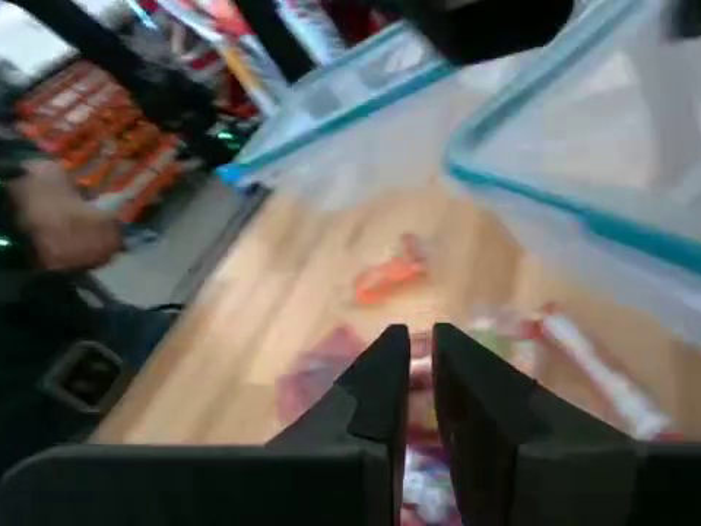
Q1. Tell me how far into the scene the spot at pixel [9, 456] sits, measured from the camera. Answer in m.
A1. The distance between the lens and the spot at pixel [9, 456] is 0.365 m.

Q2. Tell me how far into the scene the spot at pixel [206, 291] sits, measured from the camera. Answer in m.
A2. The distance between the lens and the spot at pixel [206, 291] is 0.475 m.

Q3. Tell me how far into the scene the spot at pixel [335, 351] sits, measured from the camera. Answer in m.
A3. The distance between the lens and the spot at pixel [335, 351] is 0.281 m.

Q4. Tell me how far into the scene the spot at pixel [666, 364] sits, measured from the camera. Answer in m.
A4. The distance between the lens and the spot at pixel [666, 364] is 0.166 m.

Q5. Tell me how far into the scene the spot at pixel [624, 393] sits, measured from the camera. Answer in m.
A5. The distance between the lens and the spot at pixel [624, 393] is 0.166 m.

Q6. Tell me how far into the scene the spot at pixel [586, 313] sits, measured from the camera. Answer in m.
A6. The distance between the lens and the spot at pixel [586, 313] is 0.201 m.

